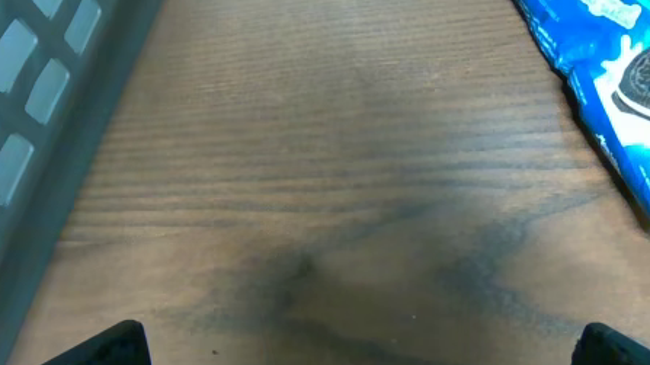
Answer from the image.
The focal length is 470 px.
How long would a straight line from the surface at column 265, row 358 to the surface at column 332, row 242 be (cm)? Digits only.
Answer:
5.4
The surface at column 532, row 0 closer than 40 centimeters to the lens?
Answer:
yes
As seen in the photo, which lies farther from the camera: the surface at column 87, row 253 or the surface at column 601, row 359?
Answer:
surface at column 87, row 253
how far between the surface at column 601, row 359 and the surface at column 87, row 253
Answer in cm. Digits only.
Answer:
21.2
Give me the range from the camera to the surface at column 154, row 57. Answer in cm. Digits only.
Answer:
26.5
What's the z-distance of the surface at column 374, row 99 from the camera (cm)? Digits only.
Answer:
22.9
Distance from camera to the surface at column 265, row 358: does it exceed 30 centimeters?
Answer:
no
